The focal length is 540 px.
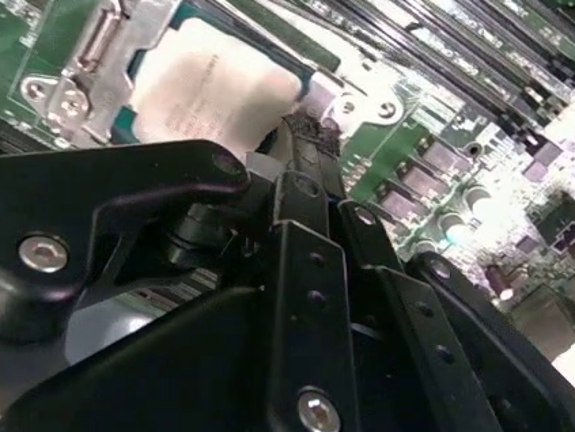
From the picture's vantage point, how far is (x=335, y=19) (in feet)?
0.495

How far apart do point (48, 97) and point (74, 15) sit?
0.091 feet

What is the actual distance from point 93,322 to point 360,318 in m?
0.128

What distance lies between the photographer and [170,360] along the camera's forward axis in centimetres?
6.9

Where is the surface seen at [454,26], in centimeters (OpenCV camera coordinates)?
(4.8, -5.4, 15.2)

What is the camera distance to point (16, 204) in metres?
0.073

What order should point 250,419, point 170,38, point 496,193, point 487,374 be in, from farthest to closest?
point 496,193, point 170,38, point 487,374, point 250,419

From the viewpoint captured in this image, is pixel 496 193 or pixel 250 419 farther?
pixel 496 193

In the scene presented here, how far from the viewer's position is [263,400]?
64 millimetres

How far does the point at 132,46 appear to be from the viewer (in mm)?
149

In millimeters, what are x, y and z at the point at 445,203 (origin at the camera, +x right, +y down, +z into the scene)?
(53, -5, 185)

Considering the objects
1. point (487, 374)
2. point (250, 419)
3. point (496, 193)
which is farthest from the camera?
point (496, 193)

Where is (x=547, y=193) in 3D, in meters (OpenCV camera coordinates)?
(0.086, -0.008, 0.183)

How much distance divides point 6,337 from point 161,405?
0.072 ft

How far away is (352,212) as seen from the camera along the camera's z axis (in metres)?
0.126

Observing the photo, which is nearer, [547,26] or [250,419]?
[250,419]

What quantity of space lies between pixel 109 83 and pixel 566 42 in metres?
0.133

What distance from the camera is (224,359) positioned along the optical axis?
0.073m

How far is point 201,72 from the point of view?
152 millimetres

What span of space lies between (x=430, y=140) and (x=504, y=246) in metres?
0.053

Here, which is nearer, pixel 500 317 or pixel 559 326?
pixel 500 317

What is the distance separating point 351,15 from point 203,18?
0.042 meters

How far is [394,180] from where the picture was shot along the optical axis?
0.587 ft
